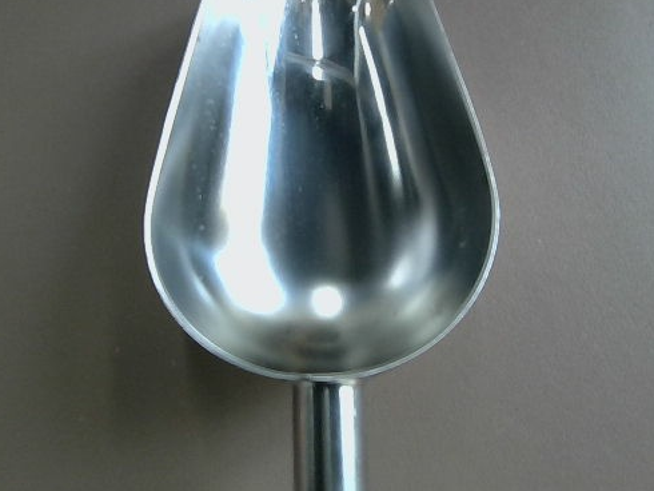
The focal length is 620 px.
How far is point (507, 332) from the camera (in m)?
0.202
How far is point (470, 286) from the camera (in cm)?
16.3
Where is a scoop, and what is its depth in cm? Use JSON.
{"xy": [322, 204], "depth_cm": 19.1}
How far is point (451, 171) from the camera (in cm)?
18.0
